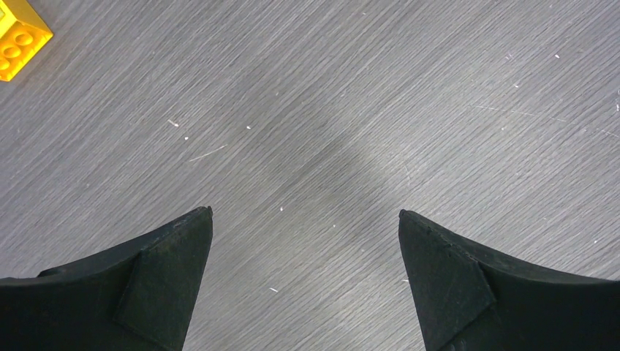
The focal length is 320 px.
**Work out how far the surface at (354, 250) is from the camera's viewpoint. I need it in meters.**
Looks like 0.256 m.

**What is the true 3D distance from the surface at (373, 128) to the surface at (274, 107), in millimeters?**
The distance is about 82 mm.

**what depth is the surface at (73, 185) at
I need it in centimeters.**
The surface at (73, 185) sits about 28.6 cm away.

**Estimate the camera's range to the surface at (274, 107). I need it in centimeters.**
About 25.8 cm from the camera.

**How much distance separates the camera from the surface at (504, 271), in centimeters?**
Its depth is about 7.5 cm.

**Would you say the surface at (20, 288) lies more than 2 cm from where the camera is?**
yes

